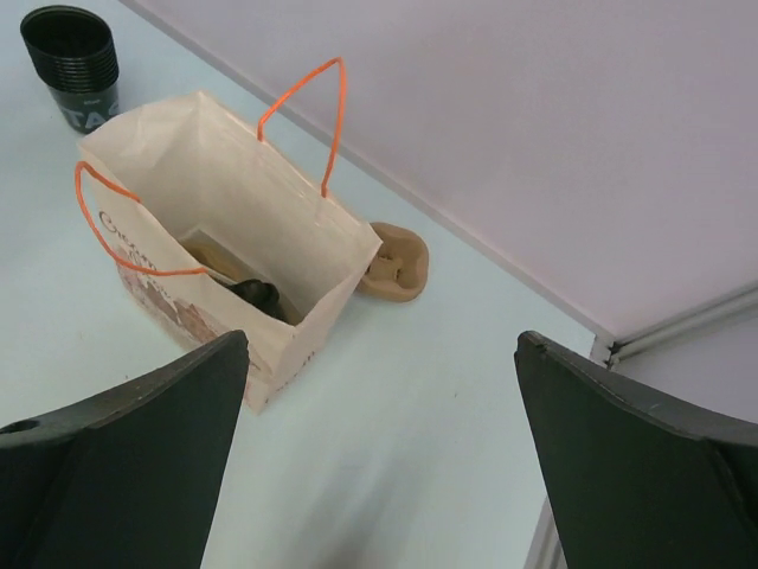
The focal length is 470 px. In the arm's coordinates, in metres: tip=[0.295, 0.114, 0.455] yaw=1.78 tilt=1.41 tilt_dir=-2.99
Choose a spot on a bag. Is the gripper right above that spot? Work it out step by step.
Bag: at (185, 174)
Going straight down, the gripper lands at: (259, 485)
Offset right in the image ≈ -0.122 m
Offset up in the image ≈ 0.266 m
Image right, in the arm's axes = (cos(yaw), sin(yaw)) = (cos(1.78), sin(1.78)) = (-0.208, 0.978)
Image up, in the arm's axes = (-sin(yaw), cos(yaw)) = (-0.978, -0.208)
Move = offset right · image right + offset up · image up = -0.122 · (-0.208, 0.978) + 0.266 · (-0.978, -0.208) = (-0.235, -0.175) m
Goal = tip + move = (0.295, 0.114) + (-0.235, -0.175) = (0.060, -0.061) m
Length of the move = √((-0.235)² + (-0.175)²) = 0.293 m
Lined up (within 0.02 m)? 0.293 ≥ 0.02, so no
